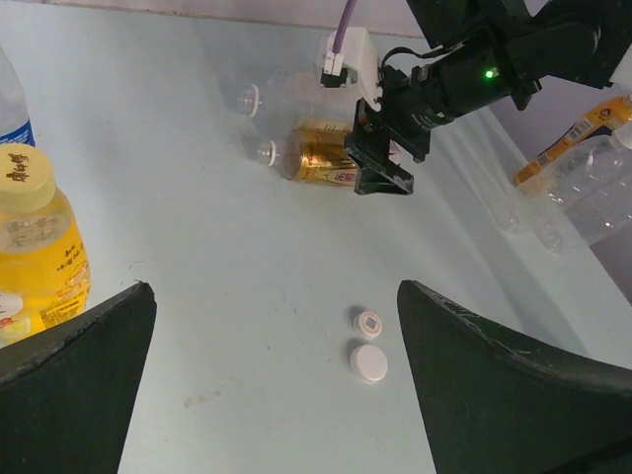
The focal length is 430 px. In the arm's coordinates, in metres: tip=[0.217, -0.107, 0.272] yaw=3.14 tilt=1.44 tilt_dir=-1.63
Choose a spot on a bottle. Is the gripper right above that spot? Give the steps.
Bottle: at (27, 244)
Spot straight below the gripper: (169, 410)
Error right in the picture ≈ -0.103 m
Error up in the picture ≈ 0.050 m
Picture right, in the arm's axes = (cos(yaw), sin(yaw)) = (cos(3.14), sin(3.14)) = (-1.000, 0.002)
Picture up, in the arm's axes = (-sin(yaw), cos(yaw)) = (-0.002, -1.000)
Move = error right × picture right + error up × picture up = -0.103 × (-1.000, 0.002) + 0.050 × (-0.002, -1.000) = (0.103, -0.050) m
New position = tip + move = (0.217, -0.107) + (0.103, -0.050) = (0.320, -0.157) m
Distance to move = √(0.103² + (-0.050)²) = 0.114 m
Lined up (within 0.02 m)? 0.114 ≥ 0.02, so no
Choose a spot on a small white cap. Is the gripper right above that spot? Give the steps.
Small white cap: at (369, 364)
Spot straight below the gripper: (169, 410)
Error right in the picture ≈ 0.200 m
Error up in the picture ≈ 0.053 m
Picture right, in the arm's axes = (cos(yaw), sin(yaw)) = (cos(3.14), sin(3.14)) = (-1.000, 0.002)
Picture up, in the arm's axes = (-sin(yaw), cos(yaw)) = (-0.002, -1.000)
Move = error right × picture right + error up × picture up = 0.200 × (-1.000, 0.002) + 0.053 × (-0.002, -1.000) = (-0.200, -0.053) m
New position = tip + move = (0.217, -0.107) + (-0.200, -0.053) = (0.017, -0.160) m
Distance to move = √((-0.200)² + (-0.053)²) = 0.207 m
Lined up (within 0.02 m)? 0.207 ≥ 0.02, so no
